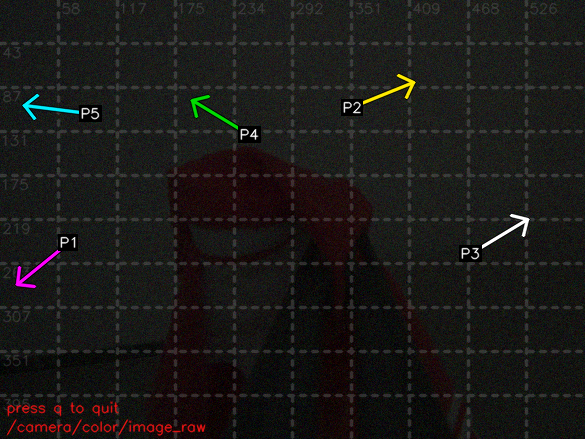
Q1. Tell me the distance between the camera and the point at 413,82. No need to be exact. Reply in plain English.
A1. Approximately 0.69 m.

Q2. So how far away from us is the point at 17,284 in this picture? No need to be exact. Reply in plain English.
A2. 0.79 m or so.

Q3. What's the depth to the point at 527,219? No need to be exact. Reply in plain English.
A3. Depth: 0.80 m.

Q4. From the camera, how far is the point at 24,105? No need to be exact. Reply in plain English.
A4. Roughly 0.69 m.

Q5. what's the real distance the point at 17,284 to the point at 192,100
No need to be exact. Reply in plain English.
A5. Somewhere around 0.64 m.

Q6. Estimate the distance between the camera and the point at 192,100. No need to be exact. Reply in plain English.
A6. Somewhere near 0.70 m.

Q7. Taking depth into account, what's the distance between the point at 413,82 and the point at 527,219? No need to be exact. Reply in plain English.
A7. About 0.51 m apart.

